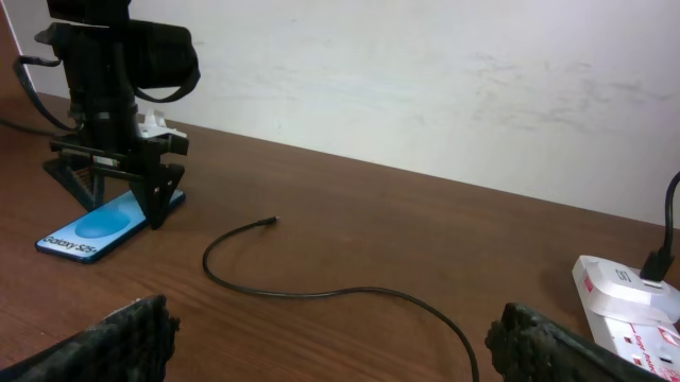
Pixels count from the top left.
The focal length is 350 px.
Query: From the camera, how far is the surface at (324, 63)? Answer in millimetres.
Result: It's 612 millimetres away.
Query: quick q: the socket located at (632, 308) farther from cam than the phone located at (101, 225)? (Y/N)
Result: N
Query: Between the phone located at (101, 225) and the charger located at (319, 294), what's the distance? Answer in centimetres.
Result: They're about 27.3 centimetres apart.
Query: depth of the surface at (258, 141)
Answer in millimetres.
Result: Maybe 718 millimetres.
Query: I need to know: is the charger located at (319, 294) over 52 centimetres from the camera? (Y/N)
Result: N
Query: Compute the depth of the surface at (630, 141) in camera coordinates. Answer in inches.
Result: That's 19.7 inches.
